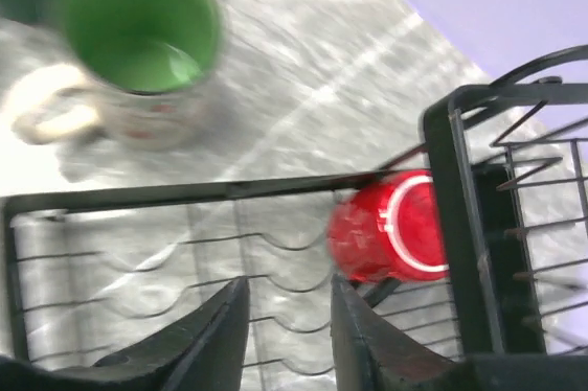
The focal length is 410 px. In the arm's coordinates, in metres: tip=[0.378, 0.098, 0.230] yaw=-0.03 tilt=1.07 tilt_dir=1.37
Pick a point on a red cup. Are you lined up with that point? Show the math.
Red cup: at (389, 226)
Going straight down, the gripper lands at: (227, 297)
Offset right in the picture ≈ 0.098 m
Offset up in the picture ≈ 0.047 m
Picture right, in the arm's axes = (cos(yaw), sin(yaw)) = (cos(-0.03), sin(-0.03)) = (1.000, -0.030)
Picture up, in the arm's axes = (-sin(yaw), cos(yaw)) = (0.030, 1.000)
Move = offset right × picture right + offset up × picture up = 0.098 × (1.000, -0.030) + 0.047 × (0.030, 1.000) = (0.099, 0.044) m
Target = tip + move = (0.378, 0.098) + (0.099, 0.044) = (0.477, 0.142) m
Length of the move = √(0.099² + 0.044²) = 0.108 m
Lined up (within 0.02 m)? 0.108 ≥ 0.02, so no
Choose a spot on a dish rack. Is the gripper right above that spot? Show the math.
Dish rack: at (170, 191)
Going straight down, the gripper lands at: (227, 297)
Offset right in the picture ≈ -0.049 m
Offset up in the picture ≈ 0.073 m
Picture right, in the arm's axes = (cos(yaw), sin(yaw)) = (cos(-0.03), sin(-0.03)) = (1.000, -0.030)
Picture up, in the arm's axes = (-sin(yaw), cos(yaw)) = (0.030, 1.000)
Move = offset right × picture right + offset up × picture up = -0.049 × (1.000, -0.030) + 0.073 × (0.030, 1.000) = (-0.047, 0.074) m
Target = tip + move = (0.378, 0.098) + (-0.047, 0.074) = (0.331, 0.172) m
Length of the move = √((-0.047)² + 0.074²) = 0.088 m
Lined up (within 0.02 m)? 0.088 ≥ 0.02, so no
